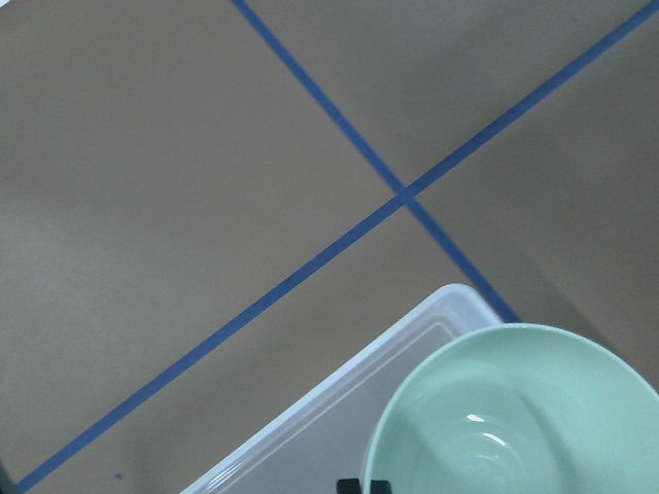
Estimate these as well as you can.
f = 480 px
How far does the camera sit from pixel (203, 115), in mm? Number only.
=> 417
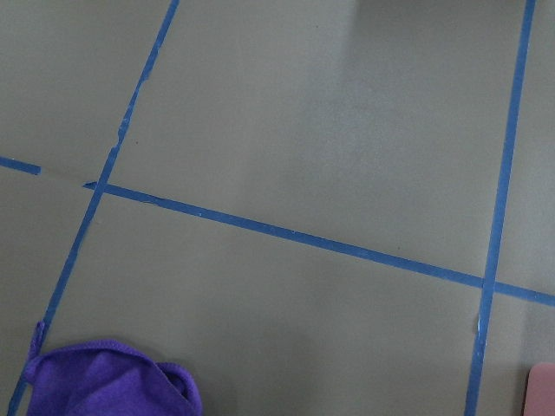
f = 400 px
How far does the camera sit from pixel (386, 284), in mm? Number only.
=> 386
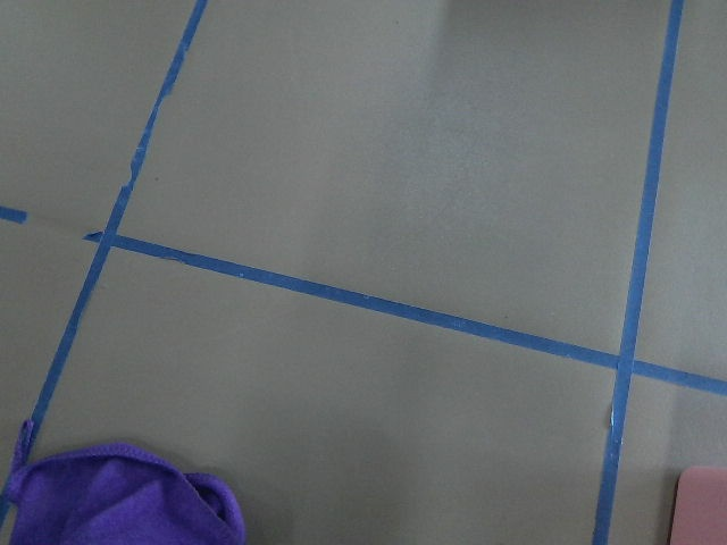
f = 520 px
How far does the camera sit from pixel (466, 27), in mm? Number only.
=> 447
